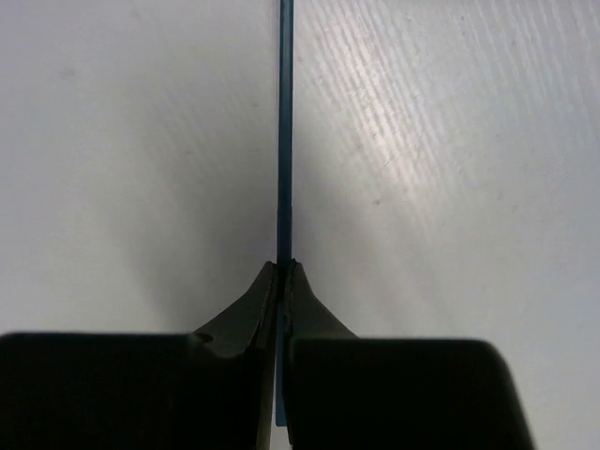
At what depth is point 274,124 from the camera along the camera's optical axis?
15.4cm

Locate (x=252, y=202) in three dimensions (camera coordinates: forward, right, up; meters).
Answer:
(0.161, -0.021, 0.013)

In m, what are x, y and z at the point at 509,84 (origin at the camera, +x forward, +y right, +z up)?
(0.147, 0.085, 0.059)

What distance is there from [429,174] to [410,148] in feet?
0.046

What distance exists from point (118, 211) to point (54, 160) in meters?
0.035

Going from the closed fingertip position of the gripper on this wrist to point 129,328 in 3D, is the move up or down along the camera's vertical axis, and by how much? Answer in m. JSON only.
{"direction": "down", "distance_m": 0.031}

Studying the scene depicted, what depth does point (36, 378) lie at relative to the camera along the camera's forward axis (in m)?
0.032

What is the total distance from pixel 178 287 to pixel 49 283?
0.208 feet

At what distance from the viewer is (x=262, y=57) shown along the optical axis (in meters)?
0.148

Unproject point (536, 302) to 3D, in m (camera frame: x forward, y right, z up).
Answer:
(0.167, 0.109, -0.033)

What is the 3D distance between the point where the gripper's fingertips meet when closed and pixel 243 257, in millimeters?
27

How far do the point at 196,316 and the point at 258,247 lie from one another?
0.046 m

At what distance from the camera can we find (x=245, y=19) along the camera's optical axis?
14.5 centimetres

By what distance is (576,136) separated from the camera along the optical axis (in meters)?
0.150

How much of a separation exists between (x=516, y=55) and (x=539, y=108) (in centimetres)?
2.3

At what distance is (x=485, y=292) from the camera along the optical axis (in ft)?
0.548

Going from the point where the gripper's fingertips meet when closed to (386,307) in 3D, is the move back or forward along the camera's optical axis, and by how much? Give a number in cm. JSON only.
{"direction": "forward", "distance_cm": 2.1}

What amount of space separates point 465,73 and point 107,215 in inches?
6.49

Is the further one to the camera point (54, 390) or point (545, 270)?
point (545, 270)

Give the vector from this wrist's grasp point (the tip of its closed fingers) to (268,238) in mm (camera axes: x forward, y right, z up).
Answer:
(16, -8, 13)

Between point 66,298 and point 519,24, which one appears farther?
point 66,298

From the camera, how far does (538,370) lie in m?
0.175

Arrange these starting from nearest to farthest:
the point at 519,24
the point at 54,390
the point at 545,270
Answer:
the point at 54,390, the point at 519,24, the point at 545,270

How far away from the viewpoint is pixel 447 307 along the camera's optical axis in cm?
16.9

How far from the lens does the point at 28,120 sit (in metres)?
0.157

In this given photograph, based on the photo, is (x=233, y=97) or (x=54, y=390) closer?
(x=54, y=390)

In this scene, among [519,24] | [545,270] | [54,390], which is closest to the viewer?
[54,390]
